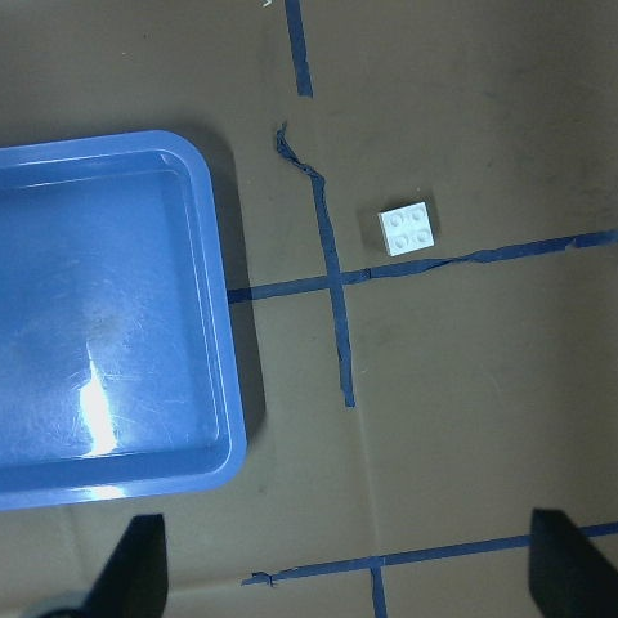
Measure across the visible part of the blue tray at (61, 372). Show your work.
Real size ≈ 26.5 cm
Edge pixels: (33, 145), (67, 503)
Size in the image = √((67 − 33)² + (503 − 145)²) = 360 px
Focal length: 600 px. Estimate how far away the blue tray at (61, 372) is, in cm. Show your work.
Distance from the camera = focal length × real size / size in the image = 600 × 26.5 / 360 = 44.2 cm
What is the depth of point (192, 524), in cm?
49.0
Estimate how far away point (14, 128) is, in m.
0.43
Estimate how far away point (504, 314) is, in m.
0.45
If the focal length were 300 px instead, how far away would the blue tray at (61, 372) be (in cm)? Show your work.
Distance from the camera = focal length × real size / size in the image = 300 × 26.5 / 360 = 22.1 cm
